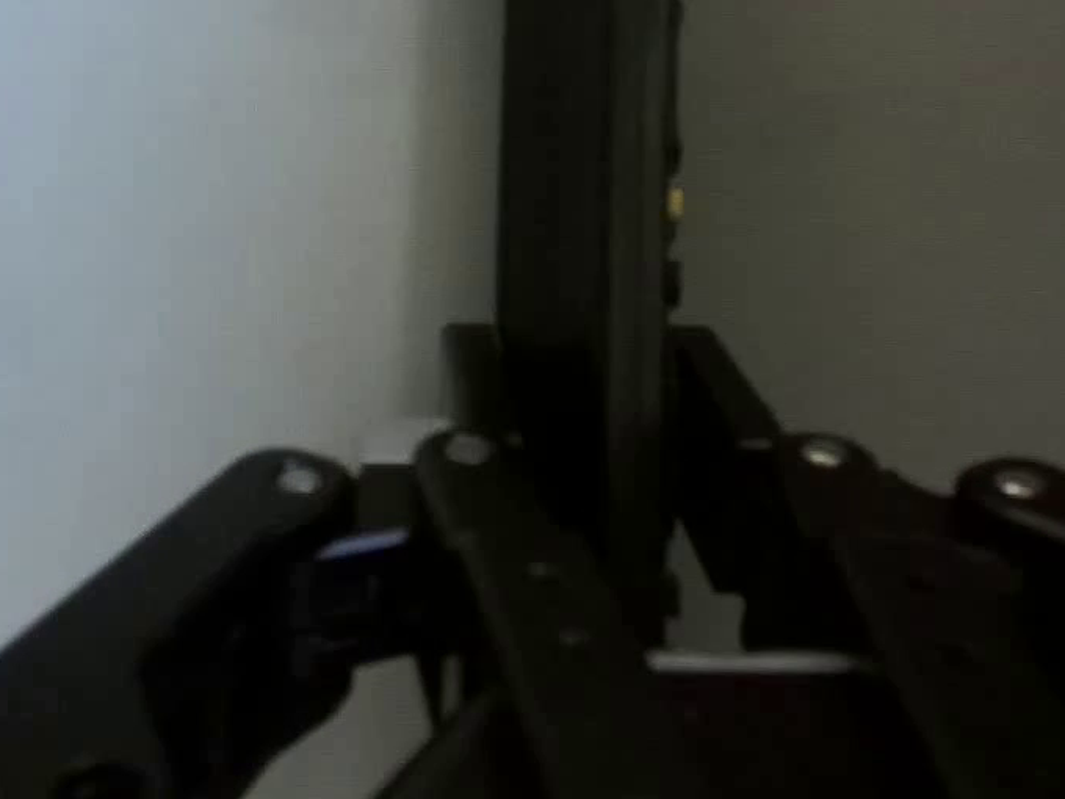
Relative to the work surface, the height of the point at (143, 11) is 0.0 inches.
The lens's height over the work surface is 7.7 inches.
